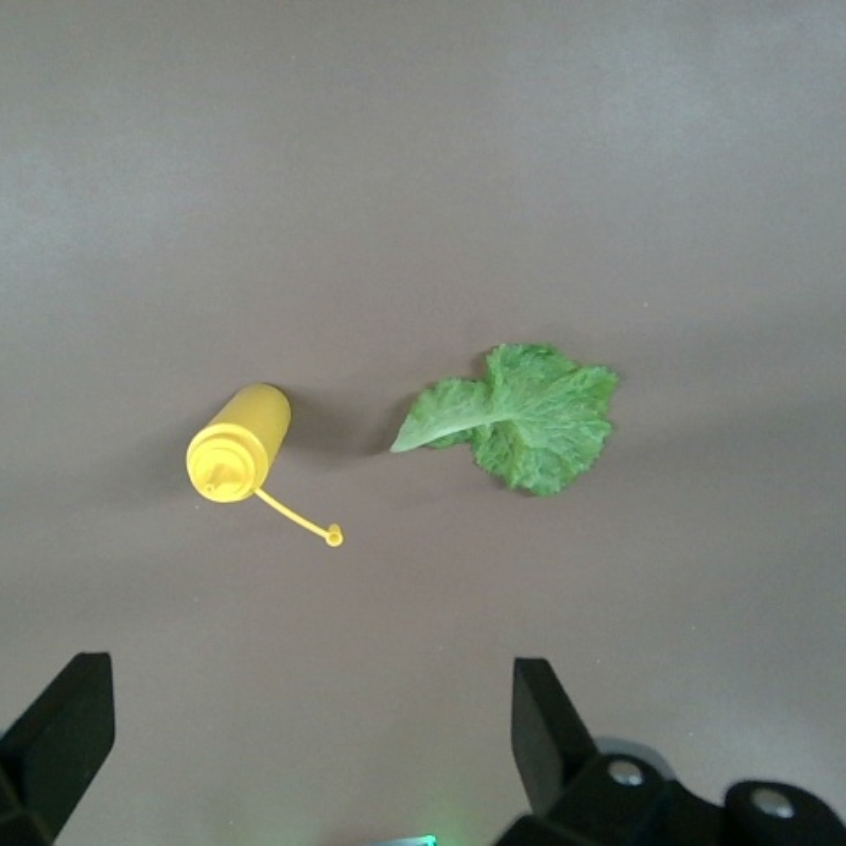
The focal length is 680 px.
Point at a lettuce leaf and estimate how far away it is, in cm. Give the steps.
Location: (527, 413)
Endpoints: (432, 385), (605, 442)
Size in pixels = sqrt((605 - 432)**2 + (442 - 385)**2) = 182 px
Actual size ~ 14.1 cm
Depth = focal length * actual size / size in pixels = 680 * 14.1 / 182 = 52.7 cm
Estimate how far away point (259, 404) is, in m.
0.462
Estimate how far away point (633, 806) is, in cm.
9.7
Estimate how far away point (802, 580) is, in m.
0.572
